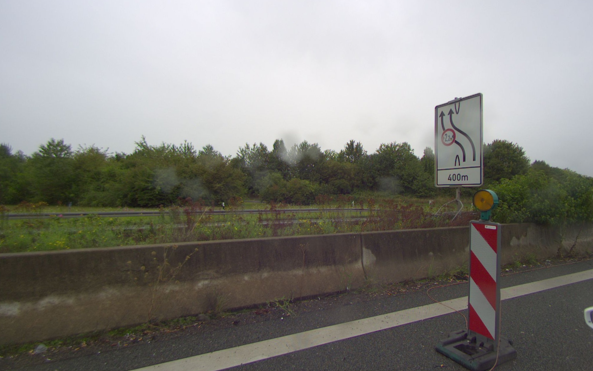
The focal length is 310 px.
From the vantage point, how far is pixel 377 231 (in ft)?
16.2

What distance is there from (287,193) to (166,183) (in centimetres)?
1484

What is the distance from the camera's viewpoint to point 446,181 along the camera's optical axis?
758cm

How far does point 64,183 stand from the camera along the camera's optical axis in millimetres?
35937

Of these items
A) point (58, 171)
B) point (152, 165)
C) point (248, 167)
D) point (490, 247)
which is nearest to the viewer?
point (490, 247)

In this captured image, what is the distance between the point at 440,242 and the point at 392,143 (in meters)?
61.6

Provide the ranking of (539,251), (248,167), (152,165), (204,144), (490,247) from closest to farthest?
(490,247) < (539,251) < (152,165) < (248,167) < (204,144)

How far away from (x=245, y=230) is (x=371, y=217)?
2244 mm

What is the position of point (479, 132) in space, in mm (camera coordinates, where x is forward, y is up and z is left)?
(6855, 1138, -4097)

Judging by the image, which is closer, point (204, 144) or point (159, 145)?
point (159, 145)

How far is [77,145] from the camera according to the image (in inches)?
1515

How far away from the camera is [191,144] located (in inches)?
2966

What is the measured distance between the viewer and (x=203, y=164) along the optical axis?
115 ft

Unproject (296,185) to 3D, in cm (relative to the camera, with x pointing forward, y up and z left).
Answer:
(4007, 1, -4)

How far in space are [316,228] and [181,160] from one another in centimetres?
3480

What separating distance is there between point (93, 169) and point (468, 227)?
136 ft

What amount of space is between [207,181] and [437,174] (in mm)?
29654

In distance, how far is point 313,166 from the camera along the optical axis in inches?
2422

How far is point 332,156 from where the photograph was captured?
69.8 m

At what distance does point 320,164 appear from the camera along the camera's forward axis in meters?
63.4

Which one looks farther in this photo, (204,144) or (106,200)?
(204,144)

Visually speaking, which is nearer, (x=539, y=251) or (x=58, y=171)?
(x=539, y=251)

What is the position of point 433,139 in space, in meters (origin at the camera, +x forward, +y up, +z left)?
(7.76, 1.11, -3.47)
